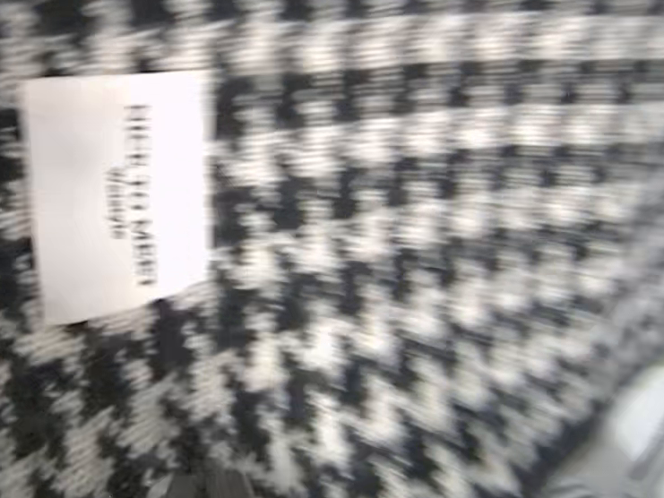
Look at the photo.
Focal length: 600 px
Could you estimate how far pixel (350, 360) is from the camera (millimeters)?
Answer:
186 millimeters
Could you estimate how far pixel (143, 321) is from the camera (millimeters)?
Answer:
152 millimeters
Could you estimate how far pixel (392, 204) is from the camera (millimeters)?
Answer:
165 millimeters
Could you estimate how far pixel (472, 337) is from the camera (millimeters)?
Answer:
209 millimeters
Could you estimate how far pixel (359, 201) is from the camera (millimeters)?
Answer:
159 millimeters
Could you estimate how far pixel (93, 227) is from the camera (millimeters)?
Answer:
132 millimeters
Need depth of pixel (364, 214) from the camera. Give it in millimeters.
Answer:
162 millimeters
